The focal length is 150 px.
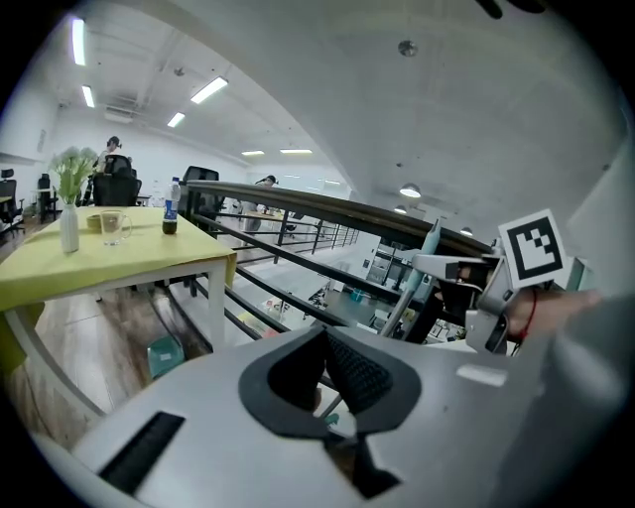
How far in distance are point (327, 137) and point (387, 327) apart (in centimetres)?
271.4

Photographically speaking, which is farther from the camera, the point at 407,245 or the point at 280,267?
the point at 280,267

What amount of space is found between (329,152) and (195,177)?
2.25 m

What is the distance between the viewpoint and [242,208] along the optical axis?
2.73 meters

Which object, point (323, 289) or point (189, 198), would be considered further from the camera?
point (323, 289)

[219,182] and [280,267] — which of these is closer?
[219,182]

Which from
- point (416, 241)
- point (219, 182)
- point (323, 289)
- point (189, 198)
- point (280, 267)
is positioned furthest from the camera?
point (323, 289)

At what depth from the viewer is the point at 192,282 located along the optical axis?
3.237 ft

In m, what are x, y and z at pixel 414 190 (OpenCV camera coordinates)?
(2.282, -1.528, 3.138)

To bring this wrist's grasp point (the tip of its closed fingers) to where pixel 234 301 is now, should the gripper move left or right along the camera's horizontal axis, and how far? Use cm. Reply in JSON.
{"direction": "left", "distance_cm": 47.4}

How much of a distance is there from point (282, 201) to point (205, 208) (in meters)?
1.24

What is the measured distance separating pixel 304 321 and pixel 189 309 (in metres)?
3.50

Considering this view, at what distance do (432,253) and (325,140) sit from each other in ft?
8.60

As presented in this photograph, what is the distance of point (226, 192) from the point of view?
0.66 meters

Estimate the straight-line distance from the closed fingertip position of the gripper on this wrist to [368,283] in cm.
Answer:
37.5

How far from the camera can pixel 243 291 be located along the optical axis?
4.811ft

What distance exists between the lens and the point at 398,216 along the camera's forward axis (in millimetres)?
381

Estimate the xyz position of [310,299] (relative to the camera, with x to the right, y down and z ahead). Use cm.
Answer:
(-28.8, 132.2, 414.2)

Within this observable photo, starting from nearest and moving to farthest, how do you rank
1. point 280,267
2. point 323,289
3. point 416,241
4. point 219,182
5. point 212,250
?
point 416,241 → point 212,250 → point 219,182 → point 280,267 → point 323,289

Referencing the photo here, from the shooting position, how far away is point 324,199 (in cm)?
45.7

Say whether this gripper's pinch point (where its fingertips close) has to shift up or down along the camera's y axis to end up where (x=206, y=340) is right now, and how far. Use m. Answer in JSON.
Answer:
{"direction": "down", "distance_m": 0.517}

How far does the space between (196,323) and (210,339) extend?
17.2 centimetres

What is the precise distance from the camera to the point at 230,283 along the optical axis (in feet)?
1.76

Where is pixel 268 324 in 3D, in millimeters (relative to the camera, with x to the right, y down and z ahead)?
(-246, 343, 650)

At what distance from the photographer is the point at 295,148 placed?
4.28 meters

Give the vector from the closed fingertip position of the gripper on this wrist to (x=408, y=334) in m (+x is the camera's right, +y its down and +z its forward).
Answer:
(0.280, 0.216, 0.303)

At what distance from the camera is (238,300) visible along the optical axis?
71.8cm
